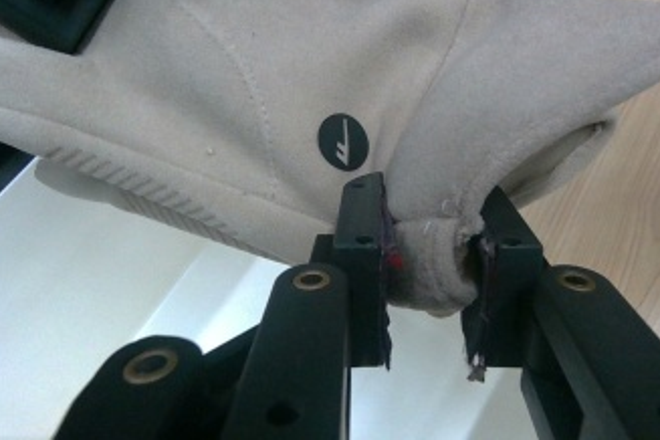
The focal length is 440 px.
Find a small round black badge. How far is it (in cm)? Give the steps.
Position in the image: (344, 140)
Endpoints: (331, 118), (356, 169)
Apparent size = √((356 − 331)² + (169 − 118)²) = 57 px
Physical size ≈ 1.4 cm
Depth = focal length × physical size ÷ apparent size = 440 × 1.4 ÷ 57 = 10.8 cm
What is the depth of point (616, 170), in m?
0.309
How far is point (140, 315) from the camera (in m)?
0.331
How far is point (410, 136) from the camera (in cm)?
10.0
